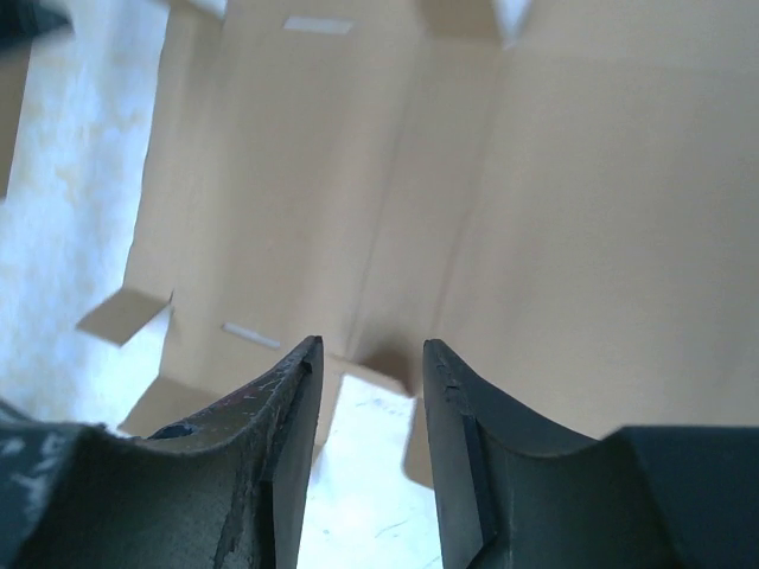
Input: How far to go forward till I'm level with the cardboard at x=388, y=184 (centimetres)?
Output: The cardboard at x=388, y=184 is 20.4 centimetres ahead.
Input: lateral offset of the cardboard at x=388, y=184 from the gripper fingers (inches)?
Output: Maybe 0.4 inches to the right.
